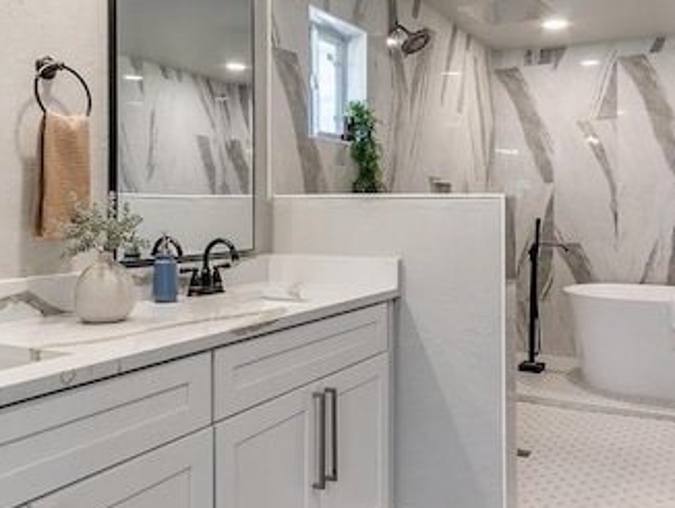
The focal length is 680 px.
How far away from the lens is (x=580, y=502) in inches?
103

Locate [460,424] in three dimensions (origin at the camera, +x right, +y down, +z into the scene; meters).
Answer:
(0.43, 0.58, 2.36)

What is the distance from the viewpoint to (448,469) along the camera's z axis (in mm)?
2389

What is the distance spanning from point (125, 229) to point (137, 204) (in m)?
0.29

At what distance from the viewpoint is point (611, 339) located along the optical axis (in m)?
4.09

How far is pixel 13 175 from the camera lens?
1807mm

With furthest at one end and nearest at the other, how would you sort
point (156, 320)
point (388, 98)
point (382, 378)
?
point (388, 98) > point (382, 378) > point (156, 320)

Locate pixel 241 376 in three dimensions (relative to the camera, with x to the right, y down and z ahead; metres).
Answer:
(-0.23, 0.30, 1.73)

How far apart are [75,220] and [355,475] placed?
3.78 feet

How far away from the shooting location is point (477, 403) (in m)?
2.33

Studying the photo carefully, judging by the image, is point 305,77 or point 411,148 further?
point 411,148

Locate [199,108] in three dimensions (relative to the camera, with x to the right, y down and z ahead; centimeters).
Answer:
(-47, -51, 236)

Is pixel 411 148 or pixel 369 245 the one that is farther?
pixel 411 148

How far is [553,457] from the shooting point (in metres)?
3.13

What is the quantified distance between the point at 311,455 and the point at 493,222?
921 mm

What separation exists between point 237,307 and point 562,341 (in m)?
3.74

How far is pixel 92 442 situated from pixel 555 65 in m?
4.65

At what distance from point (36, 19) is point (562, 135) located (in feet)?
13.5

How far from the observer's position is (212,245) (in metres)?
2.38

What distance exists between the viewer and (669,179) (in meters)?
4.73

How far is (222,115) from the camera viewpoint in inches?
96.8

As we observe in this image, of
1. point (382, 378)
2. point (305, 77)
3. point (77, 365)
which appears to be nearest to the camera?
point (77, 365)

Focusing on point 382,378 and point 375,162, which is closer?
point 382,378
